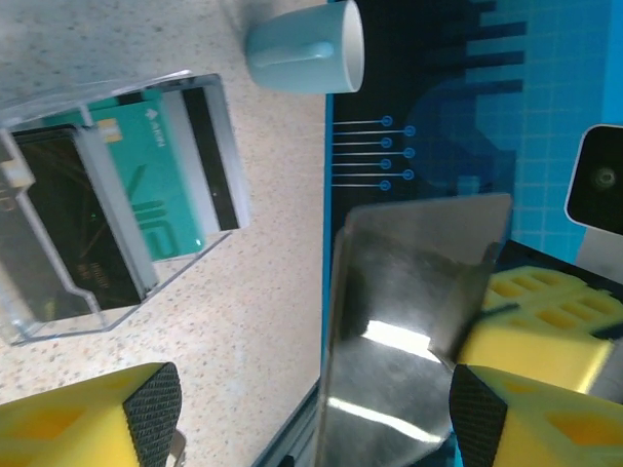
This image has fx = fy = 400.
<question>Can you work out the 3D position of the pale blue mug relative to the camera? Please use x right, y down, z forward and give the numbers in metres.</question>
<answer>[0.001, -0.174, 0.357]</answer>
